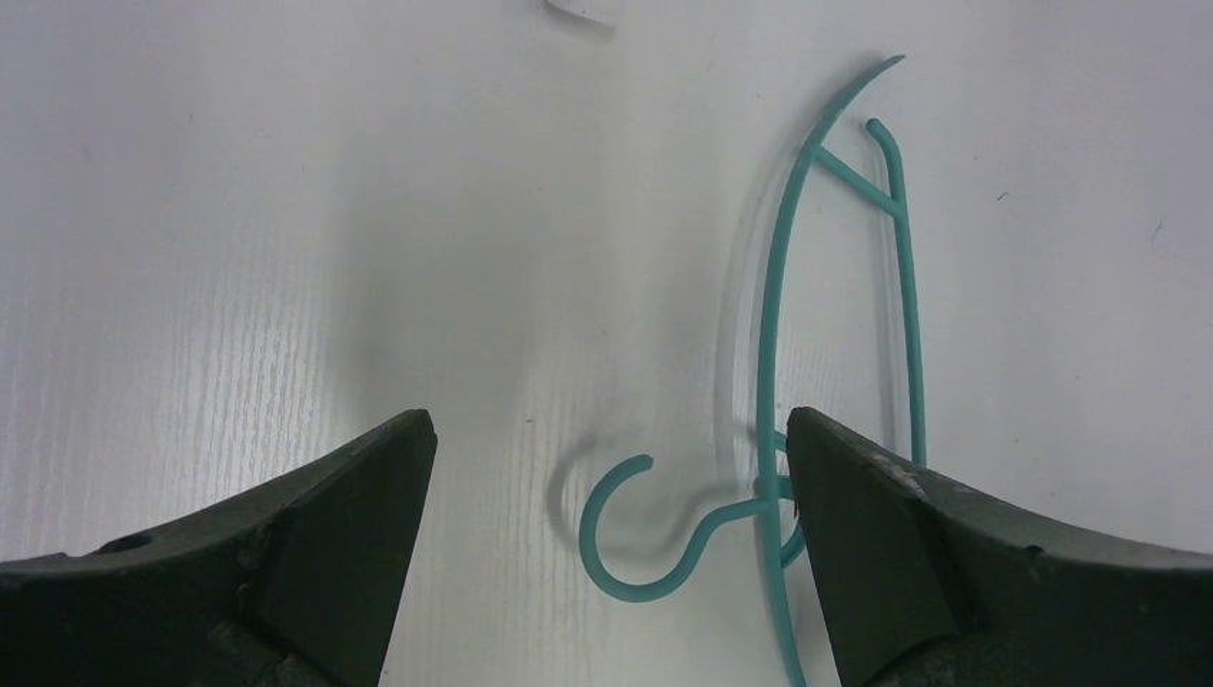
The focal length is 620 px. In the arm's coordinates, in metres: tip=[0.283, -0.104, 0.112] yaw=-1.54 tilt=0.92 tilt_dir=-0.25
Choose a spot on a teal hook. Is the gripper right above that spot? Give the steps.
Teal hook: at (773, 485)
Spot straight below the gripper: (522, 391)
Offset right in the picture ≈ 0.115 m
Offset up in the picture ≈ -0.047 m
Picture right, in the arm's axes = (cos(yaw), sin(yaw)) = (cos(-1.54), sin(-1.54)) = (0.031, -1.000)
Picture up, in the arm's axes = (-sin(yaw), cos(yaw)) = (1.000, 0.031)
Move = offset right · picture right + offset up · picture up = 0.115 · (0.031, -1.000) + (-0.047) · (1.000, 0.031) = (-0.043, -0.116) m
New position = tip + move = (0.283, -0.104) + (-0.043, -0.116) = (0.240, -0.220) m
Distance to move = √((-0.043)² + (-0.116)²) = 0.124 m
Lined up (within 0.02 m)? 0.124 ≥ 0.02, so no
